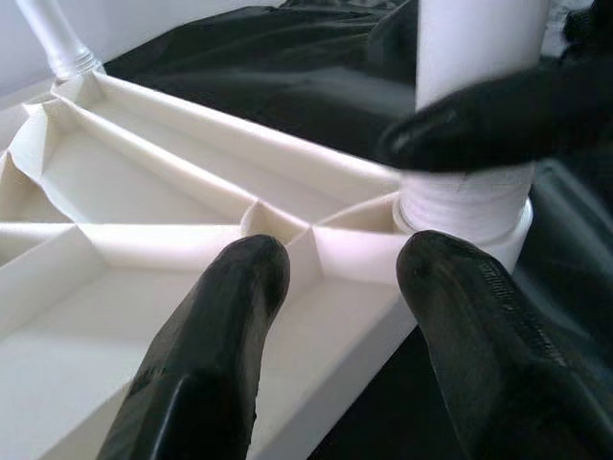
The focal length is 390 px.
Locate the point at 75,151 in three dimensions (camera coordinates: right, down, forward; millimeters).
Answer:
(-152, -52, 256)

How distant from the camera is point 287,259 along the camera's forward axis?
9.7cm

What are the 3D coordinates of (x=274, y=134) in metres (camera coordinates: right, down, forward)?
(-0.015, -0.046, 0.187)

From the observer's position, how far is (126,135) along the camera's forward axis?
217 mm

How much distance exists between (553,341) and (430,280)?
0.03 m

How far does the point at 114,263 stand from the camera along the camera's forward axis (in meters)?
0.15

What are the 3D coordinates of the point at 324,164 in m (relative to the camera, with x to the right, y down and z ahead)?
(0.007, -0.029, 0.167)

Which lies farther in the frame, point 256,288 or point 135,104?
point 135,104

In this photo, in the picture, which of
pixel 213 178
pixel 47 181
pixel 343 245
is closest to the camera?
pixel 343 245

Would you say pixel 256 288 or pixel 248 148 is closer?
pixel 256 288

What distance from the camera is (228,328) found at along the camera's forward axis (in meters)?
0.06

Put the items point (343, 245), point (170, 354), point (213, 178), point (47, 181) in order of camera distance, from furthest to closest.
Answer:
point (47, 181) > point (213, 178) > point (343, 245) > point (170, 354)

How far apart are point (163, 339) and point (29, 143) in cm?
24.0

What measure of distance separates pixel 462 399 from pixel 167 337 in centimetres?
4.9

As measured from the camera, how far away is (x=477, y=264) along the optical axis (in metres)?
0.07

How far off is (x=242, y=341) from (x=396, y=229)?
0.218 ft

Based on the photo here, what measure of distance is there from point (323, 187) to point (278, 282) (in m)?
0.10

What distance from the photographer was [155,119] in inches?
10.67

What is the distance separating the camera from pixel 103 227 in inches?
5.60

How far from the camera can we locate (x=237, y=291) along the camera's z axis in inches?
2.65

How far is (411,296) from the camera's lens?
3.73 inches

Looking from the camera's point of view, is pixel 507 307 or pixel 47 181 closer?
pixel 507 307

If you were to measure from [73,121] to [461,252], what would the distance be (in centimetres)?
28.9
